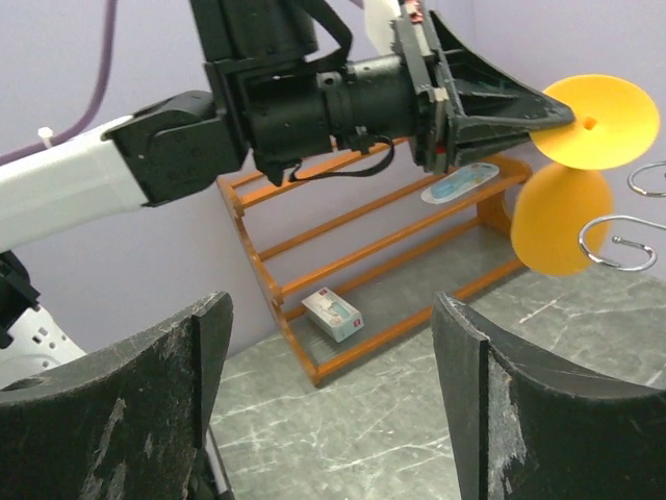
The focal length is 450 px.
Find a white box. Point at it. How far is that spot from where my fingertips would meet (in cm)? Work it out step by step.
Where the fingertips would meet: at (330, 305), depth ≈ 14.9 cm
White box: at (332, 313), depth ≈ 75.5 cm
Ahead = object depth − fingertip depth = 75.5 − 14.9 = 60.6 cm
Right of the fingertips ≈ -2.1 cm
Down from the fingertips ≈ 9.0 cm
Distance = √(ahead² + right² + down²) = √(60.6² + (-2.1)² + 9.0²) = 61.3 cm
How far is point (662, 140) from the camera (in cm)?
62.6
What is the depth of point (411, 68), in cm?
27.5
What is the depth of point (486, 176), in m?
0.810
